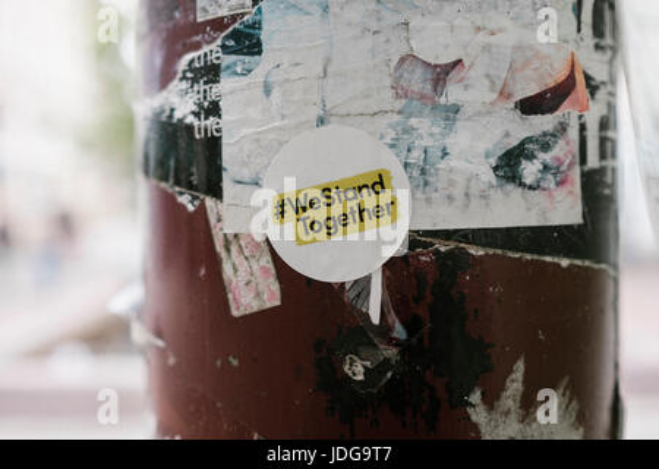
Prompt: Depth to the ripped paper scrap near <243, 267>, please.
Response: 40.9 centimetres

Prompt: Is the round white sticker less than 70 centimetres out from the lens?
Response: yes

Prompt: Judge whether pixel <453, 57> lies more than 30 centimetres away from the camera.
Response: yes

